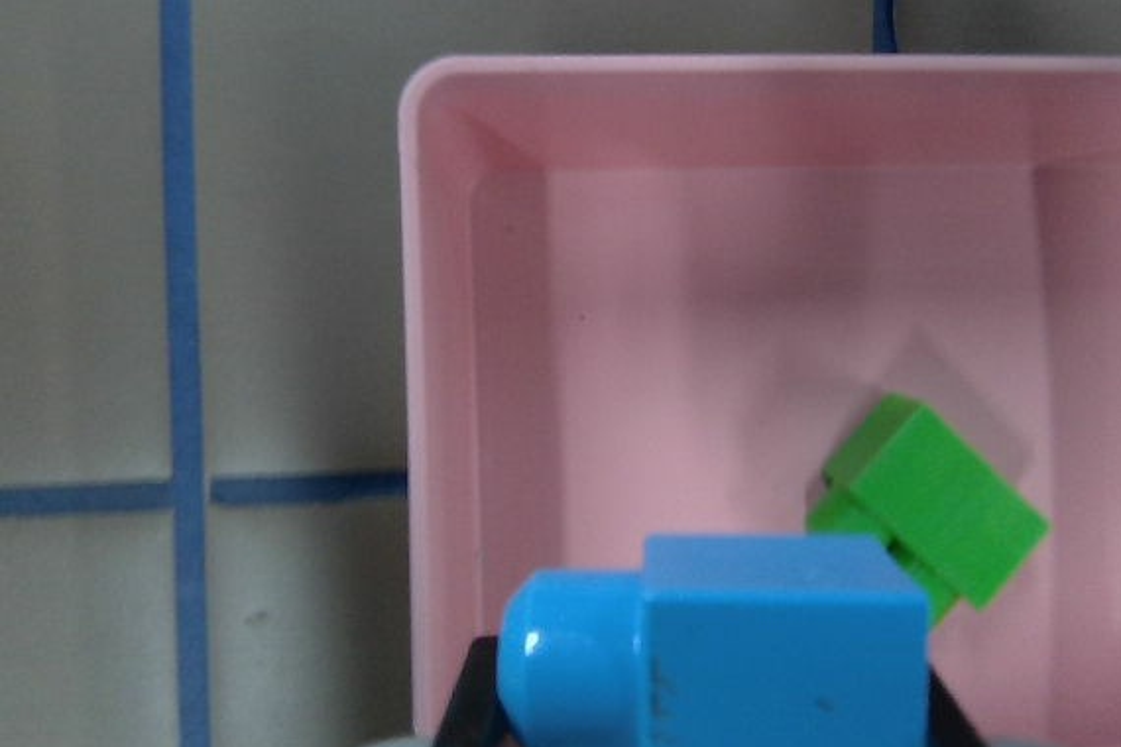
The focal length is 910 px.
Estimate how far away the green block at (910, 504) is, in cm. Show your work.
Actual span ≈ 6.8 cm
Edges: (842, 445), (1002, 585)
Span in the image = sqrt((1002 - 842)^2 + (585 - 445)^2) = 213 px
Depth = focal length * actual span / span in the image = 910 * 6.8 / 213 = 29.1 cm
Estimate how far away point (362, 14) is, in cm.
31.4
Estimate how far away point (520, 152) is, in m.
0.291
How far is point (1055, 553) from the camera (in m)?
0.343
